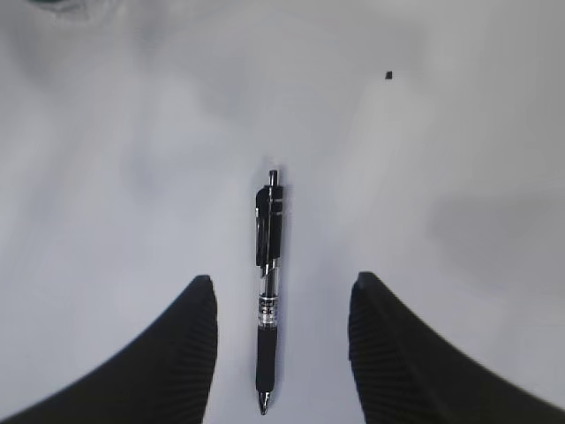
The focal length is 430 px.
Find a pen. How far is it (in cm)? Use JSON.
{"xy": [269, 283], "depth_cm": 25.1}
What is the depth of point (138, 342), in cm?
8.4
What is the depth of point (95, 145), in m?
0.257
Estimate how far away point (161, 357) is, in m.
0.078
